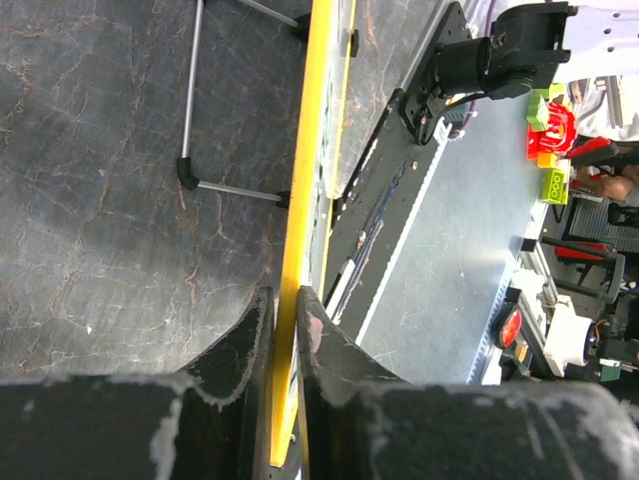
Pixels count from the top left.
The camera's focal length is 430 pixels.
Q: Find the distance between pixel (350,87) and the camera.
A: Around 455 mm.
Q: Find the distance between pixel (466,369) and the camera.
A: Around 751 mm.
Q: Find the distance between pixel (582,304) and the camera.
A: Around 1370 mm.
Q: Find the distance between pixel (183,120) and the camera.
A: Around 316 mm.
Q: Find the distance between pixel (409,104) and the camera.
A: Around 523 mm.
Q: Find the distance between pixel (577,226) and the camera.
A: Around 3873 mm.
